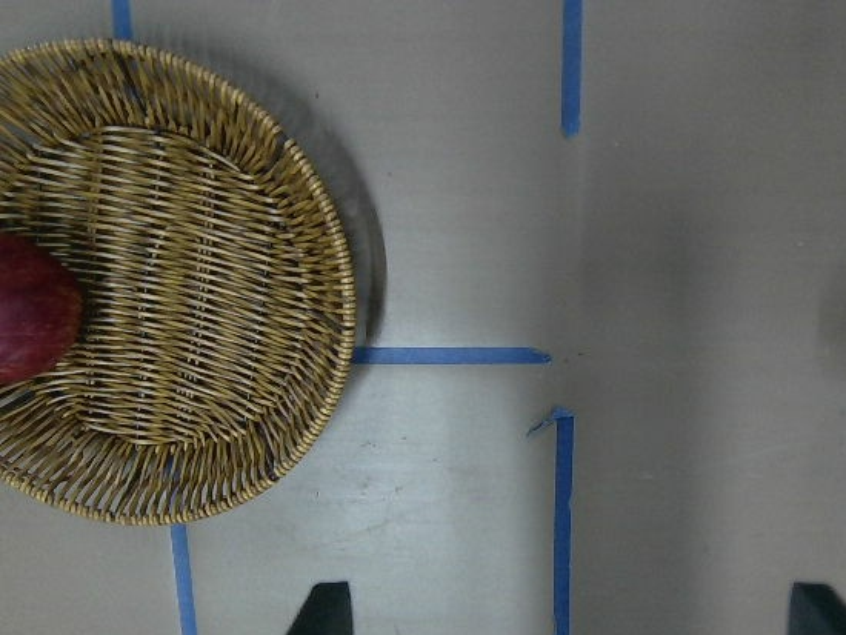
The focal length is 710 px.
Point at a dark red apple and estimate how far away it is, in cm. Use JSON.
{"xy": [39, 291], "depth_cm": 35.5}
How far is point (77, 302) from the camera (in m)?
0.38
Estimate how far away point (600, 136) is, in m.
0.39
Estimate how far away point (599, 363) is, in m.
0.41
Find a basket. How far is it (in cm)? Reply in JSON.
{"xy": [193, 222], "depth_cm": 39.2}
